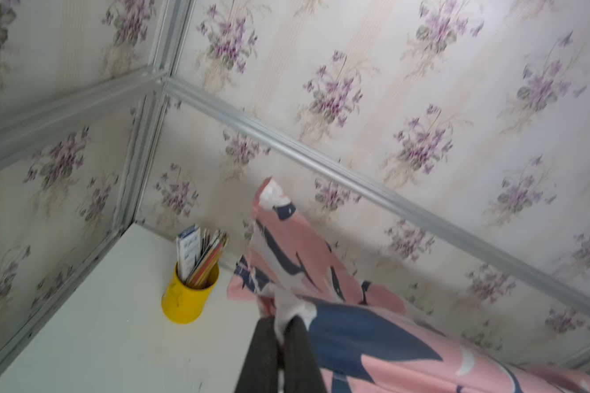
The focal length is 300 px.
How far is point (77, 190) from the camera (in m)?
0.541
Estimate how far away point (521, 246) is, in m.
0.682
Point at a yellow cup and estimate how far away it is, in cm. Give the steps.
Pixel: (184, 301)
Endpoints: (169, 282), (206, 297)
Size in pixels = √((206 - 169)² + (297 - 282)²) = 40 px
Real size ≈ 7.9 cm
Distance from the camera = focal length × real size / size in pixels = 300 × 7.9 / 40 = 59.2 cm
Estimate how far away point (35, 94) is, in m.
0.351
